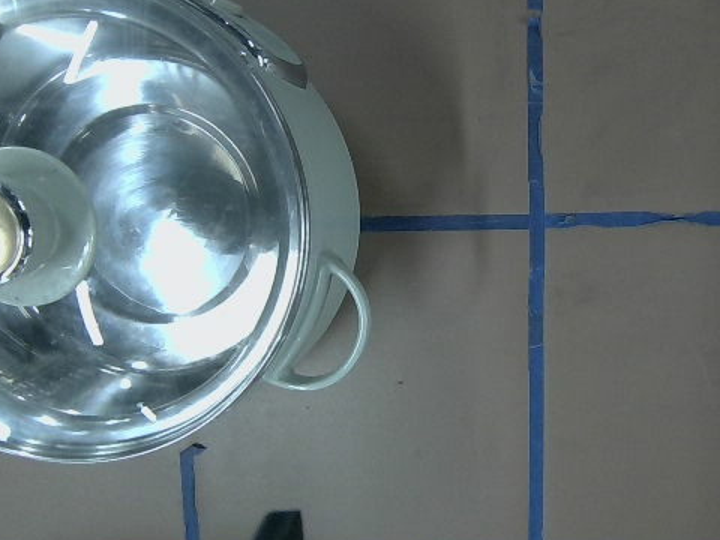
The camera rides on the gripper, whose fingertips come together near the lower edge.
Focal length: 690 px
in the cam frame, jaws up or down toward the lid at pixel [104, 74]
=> up
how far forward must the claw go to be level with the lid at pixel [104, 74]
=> 9.5 inches
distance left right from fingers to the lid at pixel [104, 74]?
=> left: 8.3 inches
